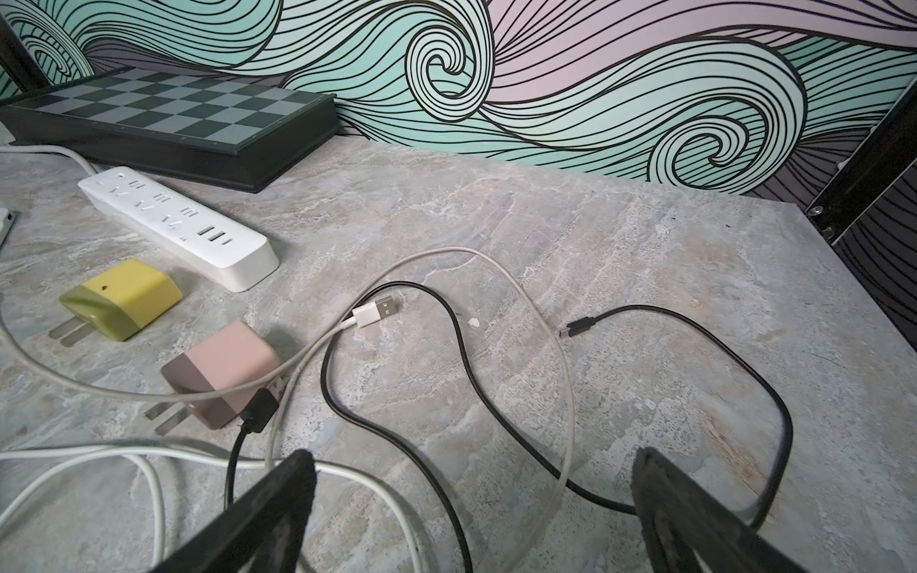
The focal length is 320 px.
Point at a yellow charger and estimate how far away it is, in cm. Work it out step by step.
Location: (119, 301)
Opposite edges: (95, 276), (127, 338)
Span in pixels = √((127 - 95)² + (338 - 276)²) = 70 px
True span ≈ 4.7 cm
Depth = focal length · true span / span in pixels = 320 · 4.7 / 70 = 21.5 cm
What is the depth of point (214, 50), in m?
0.454
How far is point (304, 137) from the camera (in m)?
0.397
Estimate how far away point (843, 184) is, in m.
0.358
